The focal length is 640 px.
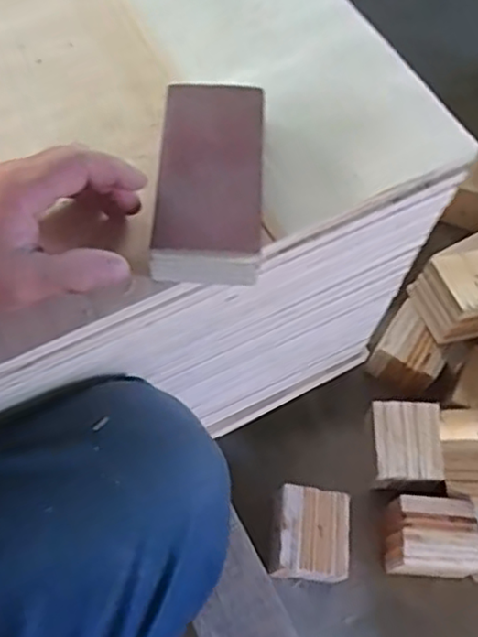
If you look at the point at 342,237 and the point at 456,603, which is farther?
the point at 456,603

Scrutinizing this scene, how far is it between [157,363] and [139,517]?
0.474 ft

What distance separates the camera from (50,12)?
580mm

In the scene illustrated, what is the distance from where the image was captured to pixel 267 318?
0.566 metres

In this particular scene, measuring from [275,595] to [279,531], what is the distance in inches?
2.72

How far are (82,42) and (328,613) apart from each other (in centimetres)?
71.3

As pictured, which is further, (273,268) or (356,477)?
(356,477)

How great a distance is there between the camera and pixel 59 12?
580mm

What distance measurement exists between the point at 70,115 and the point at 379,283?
328 mm

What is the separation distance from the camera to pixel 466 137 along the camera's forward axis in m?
0.489

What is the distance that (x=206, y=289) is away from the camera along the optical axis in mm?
449

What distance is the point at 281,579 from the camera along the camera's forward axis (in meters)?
0.839

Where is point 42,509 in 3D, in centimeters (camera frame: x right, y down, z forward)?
(-12.3, 11.8, 40.3)

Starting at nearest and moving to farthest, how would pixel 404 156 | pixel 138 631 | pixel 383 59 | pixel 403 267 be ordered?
pixel 138 631, pixel 404 156, pixel 383 59, pixel 403 267

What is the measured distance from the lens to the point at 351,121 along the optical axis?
50.1 cm

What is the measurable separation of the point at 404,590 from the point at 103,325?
61.5cm

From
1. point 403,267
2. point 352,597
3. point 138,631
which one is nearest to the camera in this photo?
point 138,631

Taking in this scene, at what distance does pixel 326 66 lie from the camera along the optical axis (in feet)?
1.732

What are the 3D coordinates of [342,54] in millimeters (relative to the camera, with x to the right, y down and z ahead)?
(87, -223, 535)

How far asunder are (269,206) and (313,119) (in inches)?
3.79

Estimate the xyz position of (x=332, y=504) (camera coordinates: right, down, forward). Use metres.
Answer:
(0.110, 0.219, 0.799)

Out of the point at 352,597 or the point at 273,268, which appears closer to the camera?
the point at 273,268

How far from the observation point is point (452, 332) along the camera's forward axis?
0.880 m
